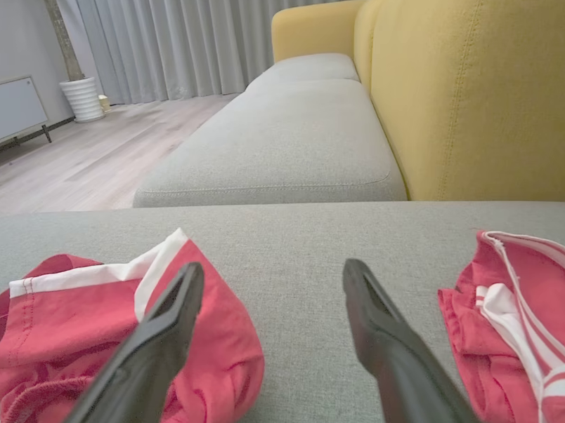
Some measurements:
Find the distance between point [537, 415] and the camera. Depth: 18.7 centimeters.
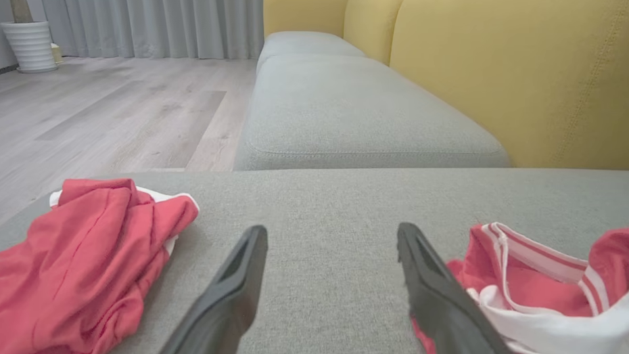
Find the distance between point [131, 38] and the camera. Depth: 349.3 centimeters.
